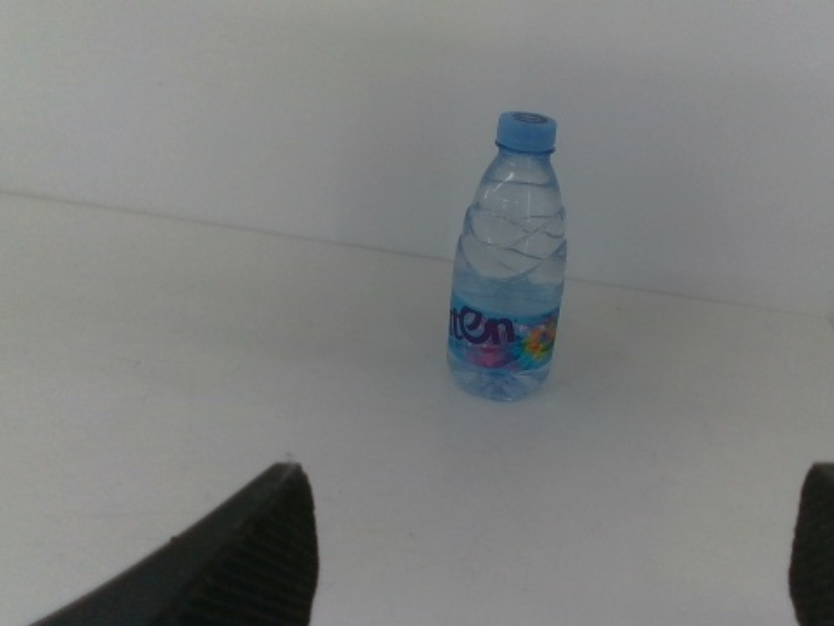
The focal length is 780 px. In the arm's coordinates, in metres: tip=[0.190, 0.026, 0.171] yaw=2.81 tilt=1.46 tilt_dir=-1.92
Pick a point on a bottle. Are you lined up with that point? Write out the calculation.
Bottle: at (511, 261)
Going straight down, the gripper lands: below the picture
Error right in the picture ≈ 0.005 m
Error up in the picture ≈ 0.301 m
Picture right, in the arm's axes = (cos(yaw), sin(yaw)) = (cos(2.81), sin(2.81)) = (-0.946, 0.326)
Picture up, in the arm's axes = (-sin(yaw), cos(yaw)) = (-0.326, -0.946)
Move = error right × picture right + error up × picture up = 0.005 × (-0.946, 0.326) + 0.301 × (-0.326, -0.946) = (-0.103, -0.283) m
Target = tip + move = (0.190, 0.026) + (-0.103, -0.283) = (0.087, -0.257) m
Length of the move = √((-0.103)² + (-0.283)²) = 0.301 m
Lined up (within 0.02 m)? 0.301 ≥ 0.02, so no
